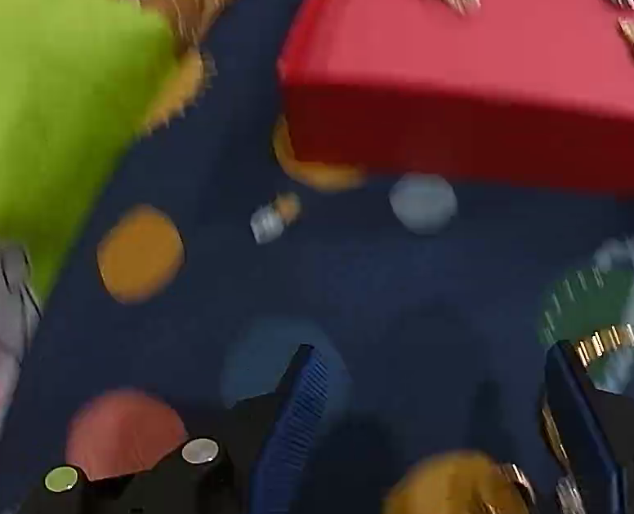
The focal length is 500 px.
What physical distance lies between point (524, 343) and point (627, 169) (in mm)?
78

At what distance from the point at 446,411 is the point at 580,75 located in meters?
0.179

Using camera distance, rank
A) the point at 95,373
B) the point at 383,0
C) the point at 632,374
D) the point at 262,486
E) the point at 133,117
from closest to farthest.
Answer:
the point at 262,486 → the point at 632,374 → the point at 95,373 → the point at 133,117 → the point at 383,0

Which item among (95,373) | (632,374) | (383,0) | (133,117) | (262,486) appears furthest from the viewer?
(383,0)

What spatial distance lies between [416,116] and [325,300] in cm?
7.0

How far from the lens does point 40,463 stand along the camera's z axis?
0.154m

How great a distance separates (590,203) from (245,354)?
0.470 feet

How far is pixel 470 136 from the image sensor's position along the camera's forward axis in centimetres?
16.6

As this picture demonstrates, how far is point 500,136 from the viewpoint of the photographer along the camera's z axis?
16.2 centimetres

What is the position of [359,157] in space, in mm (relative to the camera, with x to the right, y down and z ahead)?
(16, -38, 188)

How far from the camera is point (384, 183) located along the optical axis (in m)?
0.193

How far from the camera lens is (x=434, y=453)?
145mm

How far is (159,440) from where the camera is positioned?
156mm

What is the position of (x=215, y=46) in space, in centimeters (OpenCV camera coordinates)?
(-5.9, -11.0, 25.0)

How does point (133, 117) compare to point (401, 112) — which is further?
point (133, 117)

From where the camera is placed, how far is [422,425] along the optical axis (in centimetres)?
14.9

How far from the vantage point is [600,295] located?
16.1cm

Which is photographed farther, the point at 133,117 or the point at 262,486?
the point at 133,117

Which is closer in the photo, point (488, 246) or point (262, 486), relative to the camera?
point (262, 486)

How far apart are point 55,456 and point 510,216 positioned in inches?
7.63

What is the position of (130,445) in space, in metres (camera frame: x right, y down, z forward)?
(-0.066, 0.063, 0.156)

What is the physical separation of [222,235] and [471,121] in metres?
0.100

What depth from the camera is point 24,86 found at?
162 millimetres
